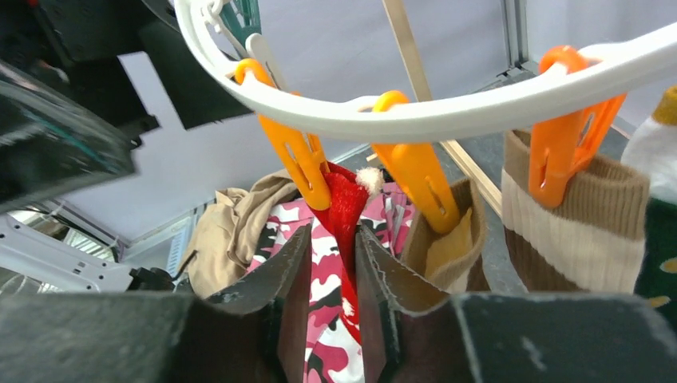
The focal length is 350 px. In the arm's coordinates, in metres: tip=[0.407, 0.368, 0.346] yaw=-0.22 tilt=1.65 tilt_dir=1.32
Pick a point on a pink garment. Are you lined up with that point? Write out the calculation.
Pink garment: pixel (334, 366)
Going straight down, the gripper lands at: (333, 231)
Gap right in the picture ≈ -0.126 m
Gap up in the picture ≈ 0.044 m (measured parallel to the ground, though from here the point appears below the landing spot)
Picture right, in the arm's axes = (cos(yaw), sin(yaw)) = (cos(-0.22), sin(-0.22)) = (0.976, -0.218)
Picture up, in the arm's axes = (-sin(yaw), cos(yaw)) = (0.218, 0.976)
Move = gap right * picture right + gap up * picture up = -0.126 * (0.976, -0.218) + 0.044 * (0.218, 0.976) = (-0.113, 0.070) m
Target = tip + move = (0.407, 0.368) + (-0.113, 0.070) = (0.294, 0.438) m
Length of the move = sqrt((-0.113)^2 + 0.070^2) = 0.133 m
Lined up (within 0.02 m)? 0.133 >= 0.02, so no
